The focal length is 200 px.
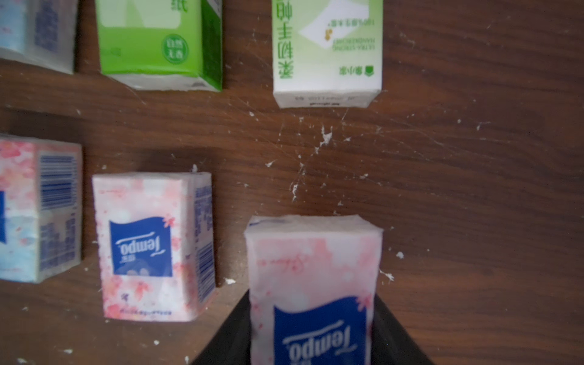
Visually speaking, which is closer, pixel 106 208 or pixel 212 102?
pixel 106 208

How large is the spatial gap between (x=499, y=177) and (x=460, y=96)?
0.181ft

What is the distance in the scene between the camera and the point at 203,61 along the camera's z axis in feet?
0.353

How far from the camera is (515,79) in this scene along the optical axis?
12.8 centimetres

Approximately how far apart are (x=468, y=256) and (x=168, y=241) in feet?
0.605

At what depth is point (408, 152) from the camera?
132mm

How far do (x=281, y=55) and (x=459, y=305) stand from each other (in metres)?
0.183

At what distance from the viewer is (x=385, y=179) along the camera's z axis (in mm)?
134

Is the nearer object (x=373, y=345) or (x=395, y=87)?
(x=373, y=345)

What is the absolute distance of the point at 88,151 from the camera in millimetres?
136

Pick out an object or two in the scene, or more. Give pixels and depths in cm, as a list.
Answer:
- held pink packet (311, 277): 6.8 cm

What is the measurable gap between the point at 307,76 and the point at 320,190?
0.064 m

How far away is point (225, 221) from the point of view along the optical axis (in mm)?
138

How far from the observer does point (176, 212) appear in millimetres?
108

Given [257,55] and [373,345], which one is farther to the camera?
[257,55]

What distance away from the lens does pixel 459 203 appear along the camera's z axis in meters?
0.134

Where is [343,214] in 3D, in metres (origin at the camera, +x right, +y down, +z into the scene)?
(0.029, 0.020, 0.136)

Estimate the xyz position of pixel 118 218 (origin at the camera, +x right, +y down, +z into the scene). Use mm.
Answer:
(-98, 18, 110)
